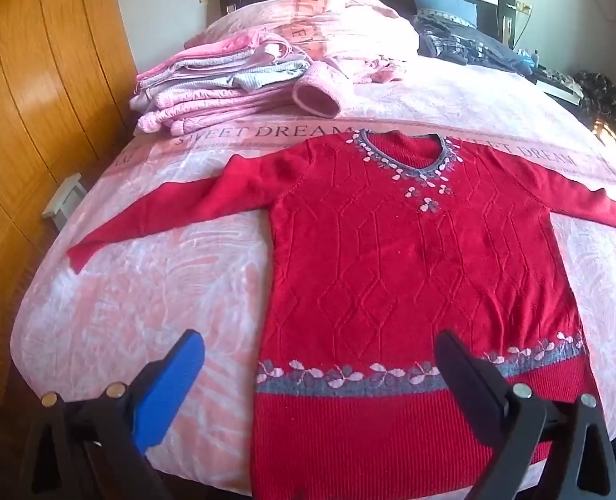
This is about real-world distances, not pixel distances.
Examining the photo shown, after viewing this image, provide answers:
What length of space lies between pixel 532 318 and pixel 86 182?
2.107 m

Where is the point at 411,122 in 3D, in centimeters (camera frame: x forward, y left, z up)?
(54.3, -22.5, 28.3)

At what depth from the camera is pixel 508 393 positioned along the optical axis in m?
0.060

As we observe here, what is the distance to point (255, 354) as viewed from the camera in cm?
27.0

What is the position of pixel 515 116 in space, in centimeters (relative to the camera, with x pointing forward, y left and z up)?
(58.3, -60.4, 40.1)

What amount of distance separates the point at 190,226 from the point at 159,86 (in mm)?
470

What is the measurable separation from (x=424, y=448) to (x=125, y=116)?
7.818ft

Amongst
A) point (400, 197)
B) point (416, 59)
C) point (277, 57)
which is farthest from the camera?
point (416, 59)

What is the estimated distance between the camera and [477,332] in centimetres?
25.1

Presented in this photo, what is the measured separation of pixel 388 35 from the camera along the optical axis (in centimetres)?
77.5

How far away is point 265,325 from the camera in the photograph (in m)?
0.286

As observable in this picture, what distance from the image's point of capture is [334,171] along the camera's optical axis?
0.438 m

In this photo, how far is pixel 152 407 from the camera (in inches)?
2.56

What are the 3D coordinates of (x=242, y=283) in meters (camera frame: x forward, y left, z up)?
(0.325, 0.078, -0.039)

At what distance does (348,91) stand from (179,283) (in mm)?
584

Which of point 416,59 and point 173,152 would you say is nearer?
point 173,152

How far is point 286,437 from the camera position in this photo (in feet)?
0.692

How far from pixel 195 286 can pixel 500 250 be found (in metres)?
0.401

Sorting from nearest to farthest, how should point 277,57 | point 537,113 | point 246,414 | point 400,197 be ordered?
1. point 246,414
2. point 400,197
3. point 277,57
4. point 537,113

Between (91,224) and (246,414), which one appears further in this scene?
(91,224)

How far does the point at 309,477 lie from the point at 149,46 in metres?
2.522

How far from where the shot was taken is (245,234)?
1.228ft

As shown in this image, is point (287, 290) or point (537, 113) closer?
point (287, 290)
